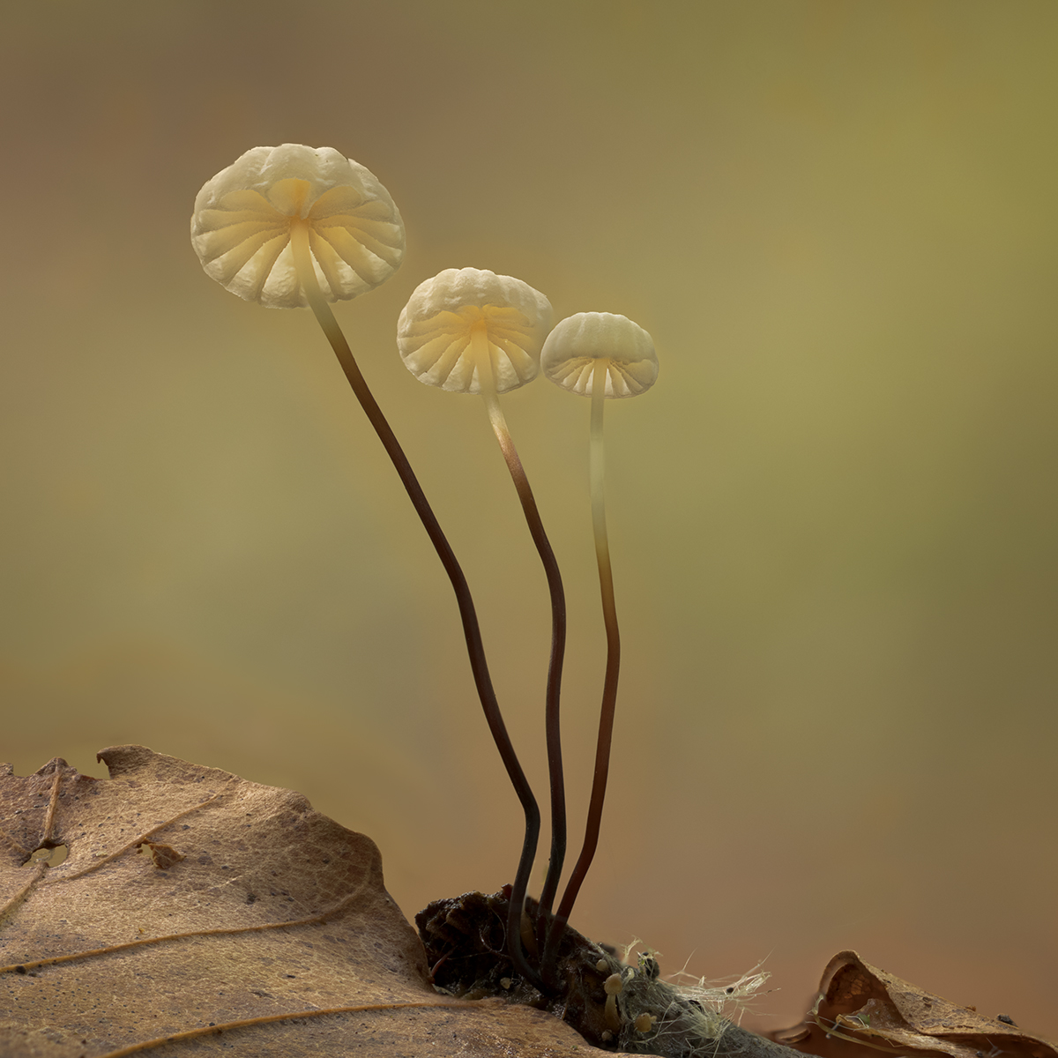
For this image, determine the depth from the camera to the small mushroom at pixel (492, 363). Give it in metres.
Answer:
0.06 metres.
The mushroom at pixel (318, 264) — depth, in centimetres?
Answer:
6 centimetres.
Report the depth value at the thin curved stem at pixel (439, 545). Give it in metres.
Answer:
0.05 metres.
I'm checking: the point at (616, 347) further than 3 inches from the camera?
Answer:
No.
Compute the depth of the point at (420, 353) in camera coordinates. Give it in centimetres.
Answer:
6 centimetres.
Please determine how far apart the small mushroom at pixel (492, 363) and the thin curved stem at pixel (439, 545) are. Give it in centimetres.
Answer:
1 centimetre.
